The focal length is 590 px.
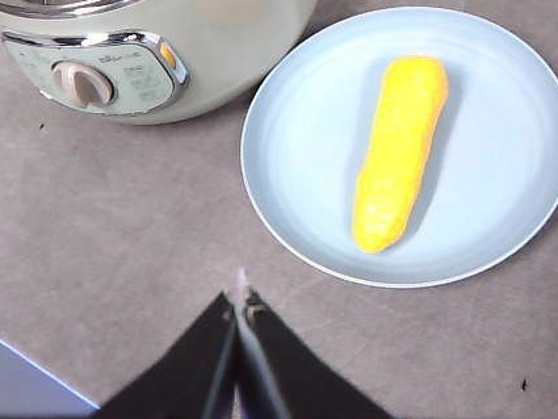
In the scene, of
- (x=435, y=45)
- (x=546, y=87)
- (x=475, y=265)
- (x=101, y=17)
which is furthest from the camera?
(x=435, y=45)

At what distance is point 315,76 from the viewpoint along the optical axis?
1.375ft

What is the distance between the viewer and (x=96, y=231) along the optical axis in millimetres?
417

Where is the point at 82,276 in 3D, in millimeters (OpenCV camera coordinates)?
(-137, 47, 406)

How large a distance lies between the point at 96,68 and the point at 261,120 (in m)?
0.120

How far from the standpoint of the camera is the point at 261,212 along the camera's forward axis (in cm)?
37.5

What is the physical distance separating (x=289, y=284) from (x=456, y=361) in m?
0.104

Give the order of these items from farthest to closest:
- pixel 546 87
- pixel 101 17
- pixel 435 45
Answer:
pixel 435 45 > pixel 546 87 > pixel 101 17

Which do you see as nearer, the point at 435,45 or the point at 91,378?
the point at 91,378

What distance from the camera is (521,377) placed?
0.327 metres

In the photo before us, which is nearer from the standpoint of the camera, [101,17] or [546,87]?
[101,17]

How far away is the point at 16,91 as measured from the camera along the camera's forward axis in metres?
0.491

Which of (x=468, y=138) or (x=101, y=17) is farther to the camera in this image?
(x=468, y=138)

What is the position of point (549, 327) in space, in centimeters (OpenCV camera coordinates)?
(14.5, 6.4, 33.4)

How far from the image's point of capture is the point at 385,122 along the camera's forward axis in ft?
1.195

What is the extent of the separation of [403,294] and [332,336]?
48 millimetres

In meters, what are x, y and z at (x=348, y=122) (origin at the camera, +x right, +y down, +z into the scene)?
(0.047, -0.059, 0.406)

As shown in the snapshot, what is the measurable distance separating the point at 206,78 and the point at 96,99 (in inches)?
2.75

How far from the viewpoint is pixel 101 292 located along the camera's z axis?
1.305ft

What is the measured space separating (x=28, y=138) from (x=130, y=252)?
0.147m

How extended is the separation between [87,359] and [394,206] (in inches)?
8.55

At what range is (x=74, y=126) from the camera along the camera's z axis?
46.2 centimetres

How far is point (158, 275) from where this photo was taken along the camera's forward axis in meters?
0.394
